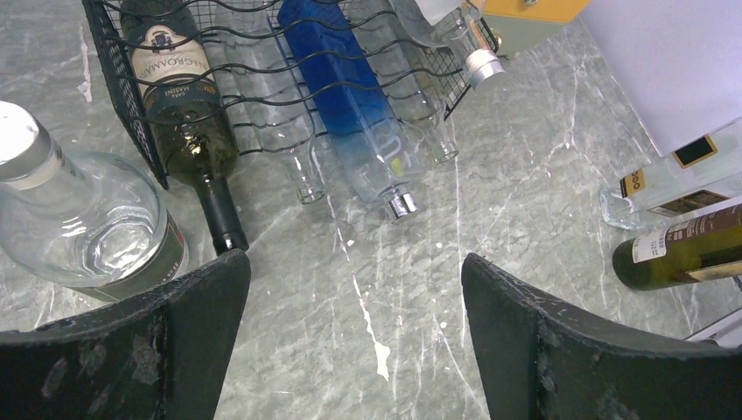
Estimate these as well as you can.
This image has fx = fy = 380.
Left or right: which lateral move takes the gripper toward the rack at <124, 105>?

Left.

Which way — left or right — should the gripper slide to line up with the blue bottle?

Right.

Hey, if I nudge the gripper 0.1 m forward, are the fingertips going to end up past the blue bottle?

No.

